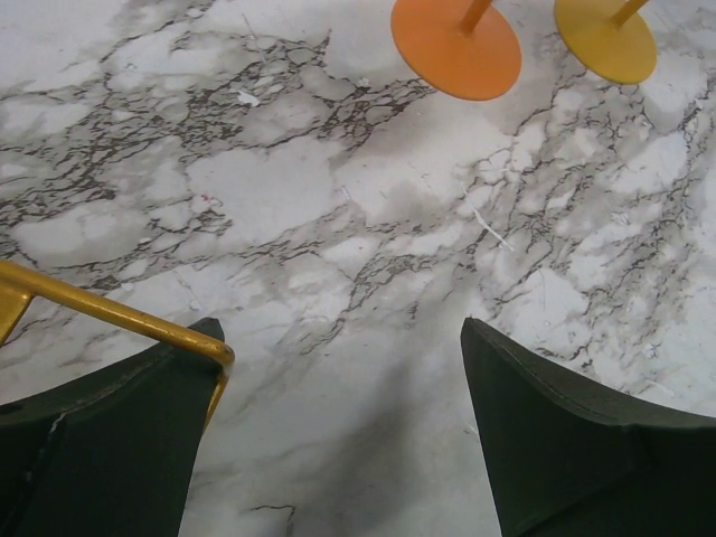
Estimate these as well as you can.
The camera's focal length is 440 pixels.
How far from the camera would you say the surface at column 608, row 219 is (mm)? Digits only.
Answer:
224
Depth to the surface at column 185, row 26, please. Report lengths in mm. Digits only.
Answer:
187
How far are the surface at column 537, row 351 and the surface at column 185, row 26 from each other (mm)? Digits only.
Answer:
207
am i right that the surface at column 200, row 180 is further from camera than the surface at column 669, row 414
Answer:
Yes.
Who's closer to the camera, the surface at column 526, row 17 or the surface at column 537, row 351?
Answer:
surface at column 537, row 351
What distance is the surface at column 354, row 92 from the camera at (mm)? Digits only.
Answer:
202
Estimate how far the surface at column 669, row 414 lies from the surface at column 526, row 17 in the physical scene. Report lengths in mm. Digits only.
Answer:
254
